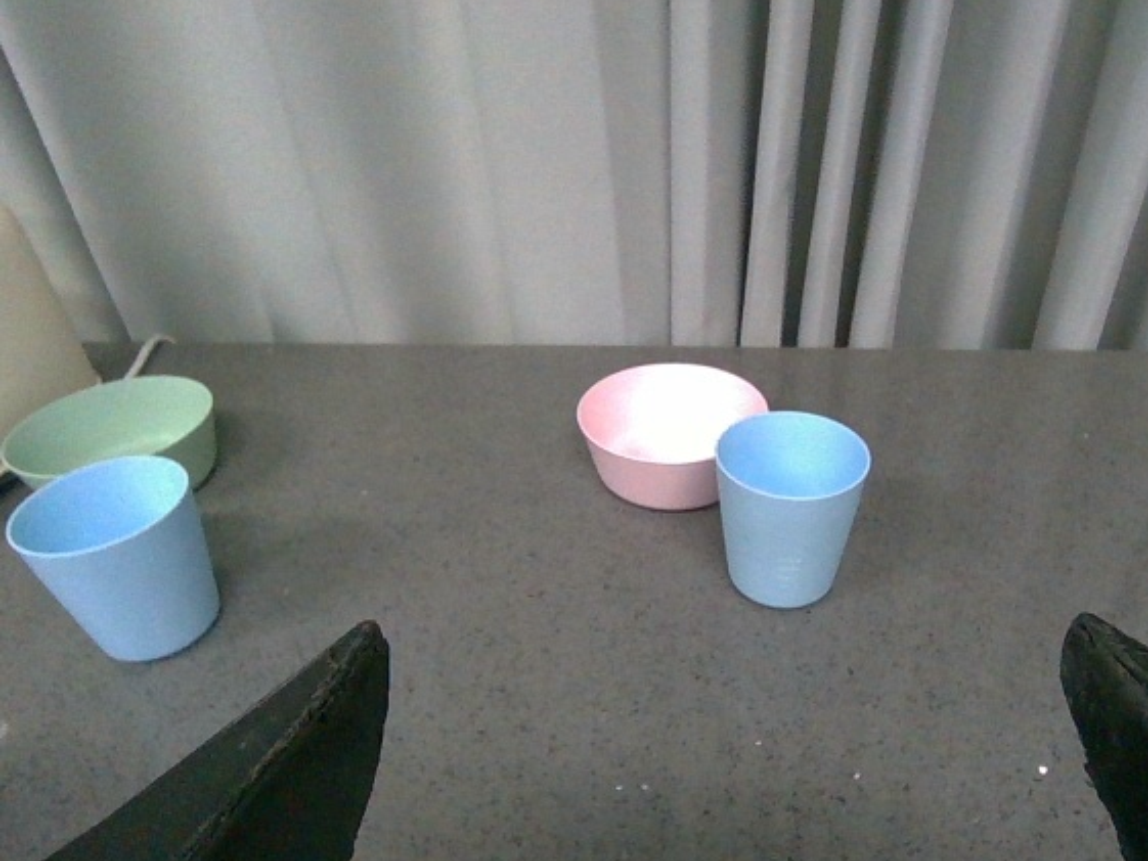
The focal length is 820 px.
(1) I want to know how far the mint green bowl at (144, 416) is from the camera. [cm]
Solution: It's about 56.7 cm away.
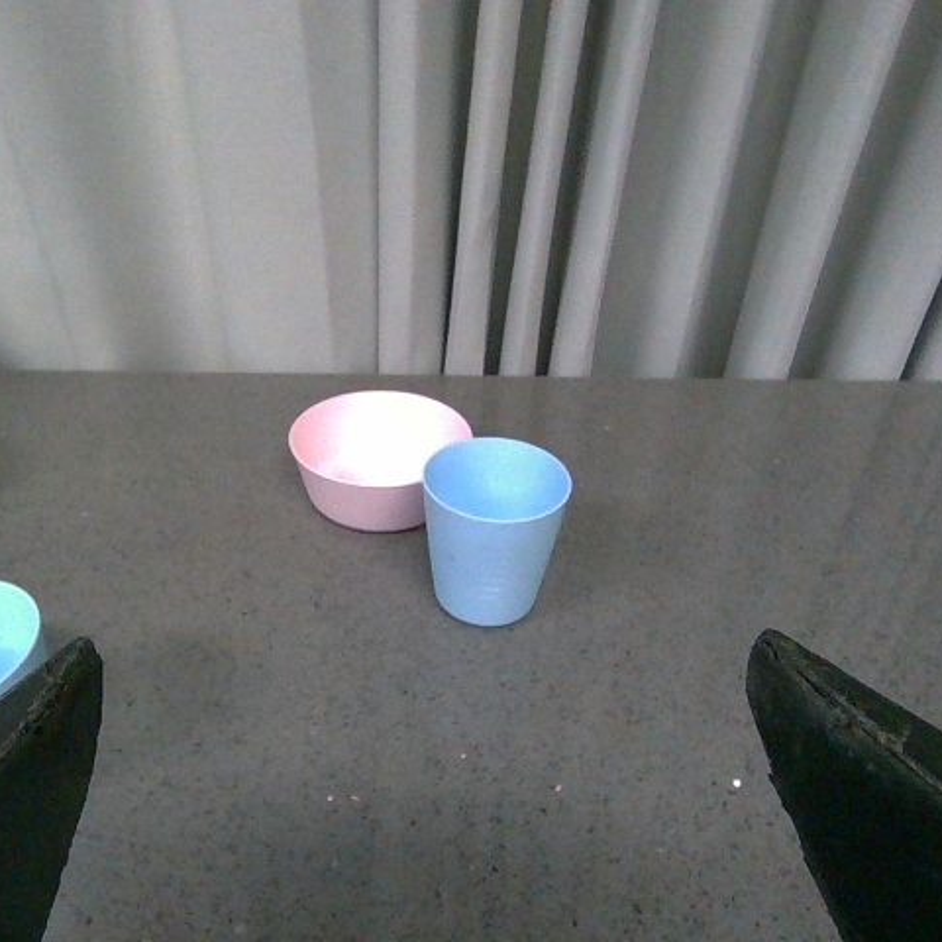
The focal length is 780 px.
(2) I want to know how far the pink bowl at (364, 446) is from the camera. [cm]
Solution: It's about 56.1 cm away.
